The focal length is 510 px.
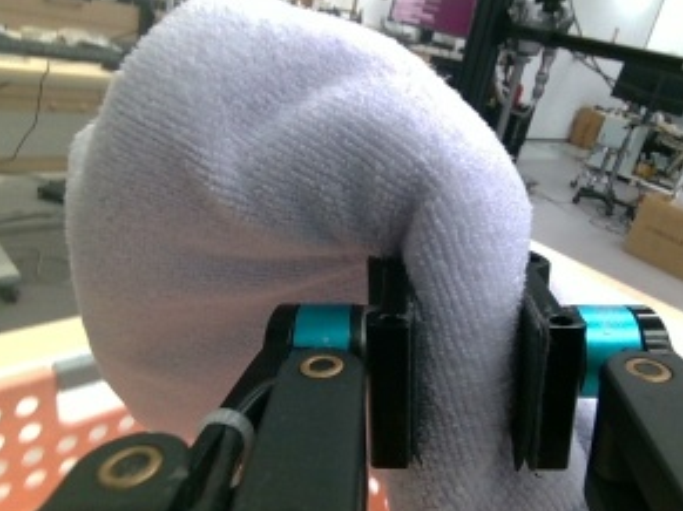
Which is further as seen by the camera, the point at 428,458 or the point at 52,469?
the point at 52,469

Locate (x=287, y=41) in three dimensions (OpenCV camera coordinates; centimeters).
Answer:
(-0.9, -3.5, 8.5)

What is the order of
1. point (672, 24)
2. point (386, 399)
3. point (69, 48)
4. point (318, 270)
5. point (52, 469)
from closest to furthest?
1. point (386, 399)
2. point (318, 270)
3. point (52, 469)
4. point (69, 48)
5. point (672, 24)

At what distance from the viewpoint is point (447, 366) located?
0.264ft

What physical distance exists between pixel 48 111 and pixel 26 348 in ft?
5.44

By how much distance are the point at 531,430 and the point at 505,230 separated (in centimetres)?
3.2

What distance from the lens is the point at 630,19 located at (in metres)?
4.01

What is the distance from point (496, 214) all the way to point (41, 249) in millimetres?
2008

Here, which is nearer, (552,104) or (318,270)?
(318,270)

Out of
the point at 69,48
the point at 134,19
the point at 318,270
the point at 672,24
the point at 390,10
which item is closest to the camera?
the point at 318,270

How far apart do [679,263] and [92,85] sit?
9.320 feet

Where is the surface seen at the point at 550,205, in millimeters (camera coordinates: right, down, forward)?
(1498, -362, 3494)

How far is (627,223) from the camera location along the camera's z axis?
11.238 feet

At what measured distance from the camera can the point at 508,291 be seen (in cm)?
8.1

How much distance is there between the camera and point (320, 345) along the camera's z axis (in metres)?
0.08

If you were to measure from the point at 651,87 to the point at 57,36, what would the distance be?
10.389ft

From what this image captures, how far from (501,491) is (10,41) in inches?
66.94

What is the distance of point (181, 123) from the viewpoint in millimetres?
87

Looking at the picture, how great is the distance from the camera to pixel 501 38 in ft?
4.74

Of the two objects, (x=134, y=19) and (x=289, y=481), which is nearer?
(x=289, y=481)

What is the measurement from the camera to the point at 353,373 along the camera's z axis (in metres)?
0.07

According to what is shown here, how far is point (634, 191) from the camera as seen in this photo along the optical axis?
3.84m

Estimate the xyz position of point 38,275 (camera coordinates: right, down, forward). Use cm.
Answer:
(-91.4, 6.2, 166.1)
